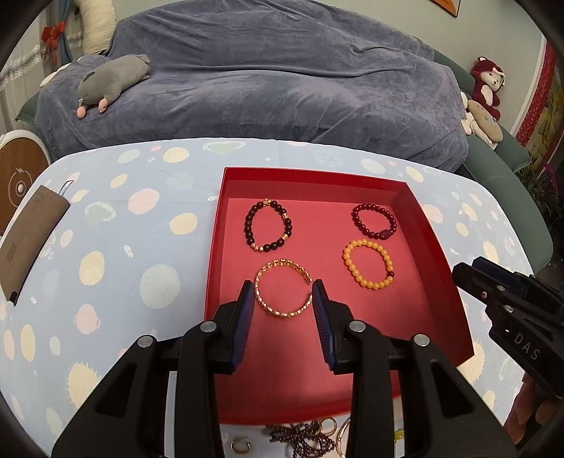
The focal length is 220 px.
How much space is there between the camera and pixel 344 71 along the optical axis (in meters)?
0.88

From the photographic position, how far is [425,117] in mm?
789

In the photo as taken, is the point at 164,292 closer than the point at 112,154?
Yes

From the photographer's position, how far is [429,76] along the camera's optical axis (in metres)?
0.81

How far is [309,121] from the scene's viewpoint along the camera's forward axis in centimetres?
71.4

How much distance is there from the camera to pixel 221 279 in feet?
0.66

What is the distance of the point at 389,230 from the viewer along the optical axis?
0.867 feet

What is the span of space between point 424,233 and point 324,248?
0.13m

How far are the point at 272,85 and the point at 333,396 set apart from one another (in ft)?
2.92

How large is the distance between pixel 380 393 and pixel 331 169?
32.8cm

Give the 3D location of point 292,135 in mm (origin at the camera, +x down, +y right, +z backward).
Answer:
(-342, 38, -746)

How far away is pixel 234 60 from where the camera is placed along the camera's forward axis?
820 millimetres

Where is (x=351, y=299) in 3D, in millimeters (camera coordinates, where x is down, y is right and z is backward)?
(72, 71, -206)

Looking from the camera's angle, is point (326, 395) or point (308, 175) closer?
point (326, 395)

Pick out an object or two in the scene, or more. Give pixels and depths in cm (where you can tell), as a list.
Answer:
- gold bangle [282, 293]
- counter [105, 246]: 20.1 cm
- red tray [216, 246]: 18.0 cm

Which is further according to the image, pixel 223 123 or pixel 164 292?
pixel 223 123

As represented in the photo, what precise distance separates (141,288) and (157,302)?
1.00 inches

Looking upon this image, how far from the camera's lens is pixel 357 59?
0.86m
